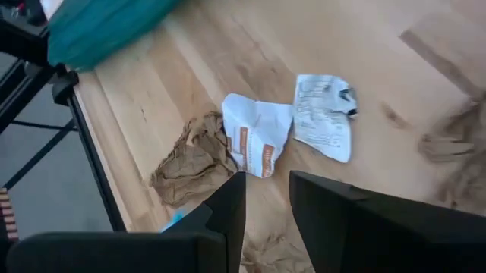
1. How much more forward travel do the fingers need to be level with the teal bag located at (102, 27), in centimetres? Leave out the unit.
26
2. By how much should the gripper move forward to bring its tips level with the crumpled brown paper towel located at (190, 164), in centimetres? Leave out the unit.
13
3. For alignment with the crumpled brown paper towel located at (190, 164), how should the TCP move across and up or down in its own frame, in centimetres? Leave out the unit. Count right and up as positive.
(-7, -6)
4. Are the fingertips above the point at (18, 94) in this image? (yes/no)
No
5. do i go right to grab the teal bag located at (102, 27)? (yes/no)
No
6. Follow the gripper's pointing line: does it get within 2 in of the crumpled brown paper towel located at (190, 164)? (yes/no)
No
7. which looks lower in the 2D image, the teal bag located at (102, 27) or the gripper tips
The gripper tips
